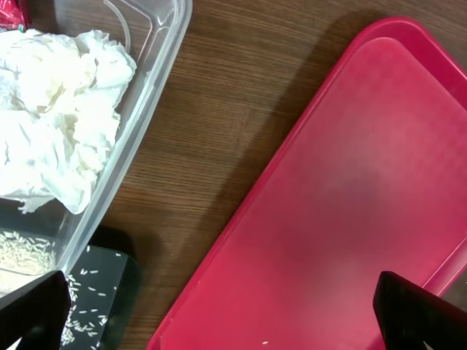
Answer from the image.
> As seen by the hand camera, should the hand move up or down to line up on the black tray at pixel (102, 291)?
Down
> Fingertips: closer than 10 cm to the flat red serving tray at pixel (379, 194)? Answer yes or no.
No
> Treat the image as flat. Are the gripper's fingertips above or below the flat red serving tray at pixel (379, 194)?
Below
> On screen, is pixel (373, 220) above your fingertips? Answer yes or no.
Yes
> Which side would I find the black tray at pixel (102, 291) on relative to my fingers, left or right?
Left
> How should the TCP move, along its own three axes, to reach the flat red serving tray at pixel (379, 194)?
16.0 cm to the right / 8.7 cm down / 21.2 cm forward
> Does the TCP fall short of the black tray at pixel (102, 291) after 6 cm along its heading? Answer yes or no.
Yes
